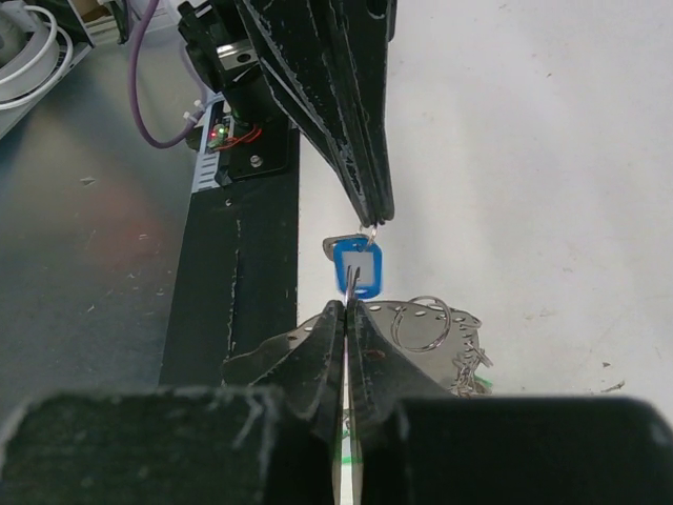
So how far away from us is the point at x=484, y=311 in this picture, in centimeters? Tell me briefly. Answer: 35.4 cm or so.
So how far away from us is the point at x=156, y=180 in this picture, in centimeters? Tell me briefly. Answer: 54.1 cm or so.
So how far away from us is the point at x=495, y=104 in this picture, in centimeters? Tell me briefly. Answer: 45.9 cm or so.
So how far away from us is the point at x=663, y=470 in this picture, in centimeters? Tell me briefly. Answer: 2.9 cm or so.
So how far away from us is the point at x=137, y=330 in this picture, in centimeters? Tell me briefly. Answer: 43.9 cm or so.
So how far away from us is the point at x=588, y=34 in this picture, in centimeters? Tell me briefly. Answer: 47.5 cm or so.
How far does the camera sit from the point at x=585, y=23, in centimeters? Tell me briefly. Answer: Its depth is about 48.5 cm.
